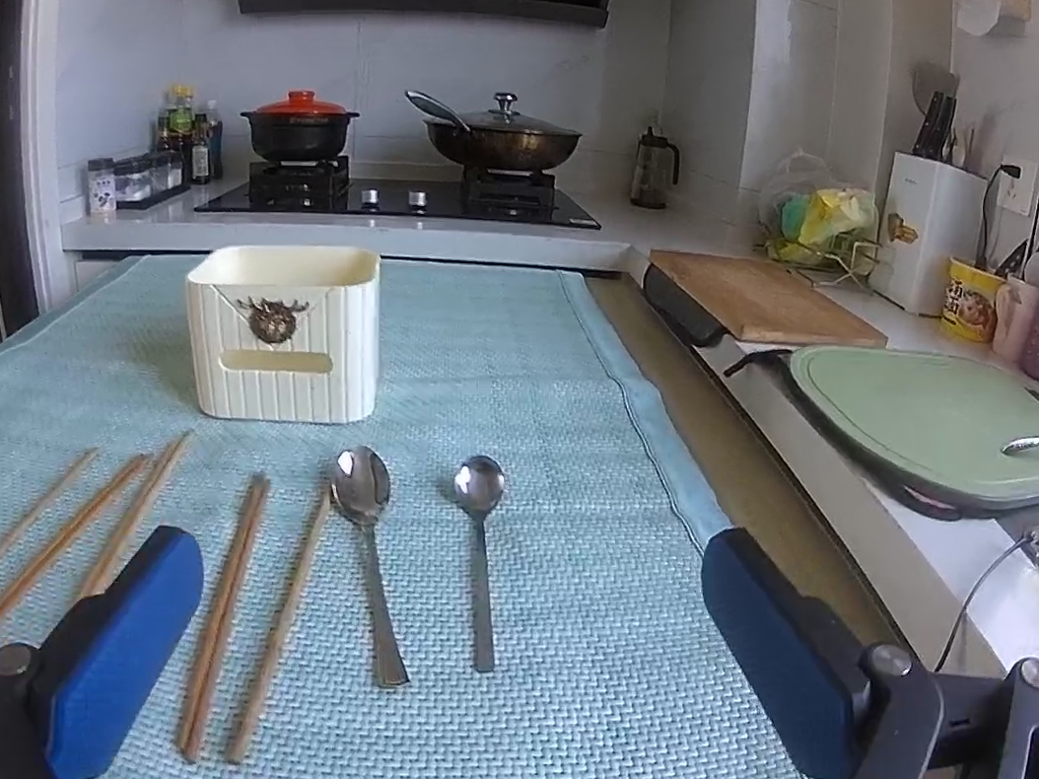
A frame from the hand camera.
Horizontal position check: is the red lid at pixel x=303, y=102 right or left of the smaller spoon at pixel x=478, y=484 in the image? Answer in JSON. -> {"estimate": "left"}
Judging by the image, which way, down or up, should the red lid go to reach the cream utensil holder at pixel x=281, y=319? Answer in JSON. -> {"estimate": "down"}
To get to the smaller spoon at pixel x=478, y=484 in this view, which way must the cream utensil holder at pixel x=281, y=319 slide, left or right? Answer in JSON. -> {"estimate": "right"}
Imagine the robot picked up the red lid and placed it at the smaller spoon at pixel x=478, y=484. Would it have moved the object closer to the camera or farther from the camera? Answer in JSON. -> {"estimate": "closer"}
Does the cream utensil holder at pixel x=281, y=319 measure under 70 mm across? Answer in JSON. -> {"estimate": false}
If the gripper picked up the cream utensil holder at pixel x=281, y=319, would it bring it closer to the camera or farther from the camera to place it at the red lid? Answer in JSON. -> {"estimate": "farther"}
camera-relative depth of the larger spoon at pixel x=358, y=479 versus the red lid: closer or farther? Answer in JSON. -> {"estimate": "closer"}
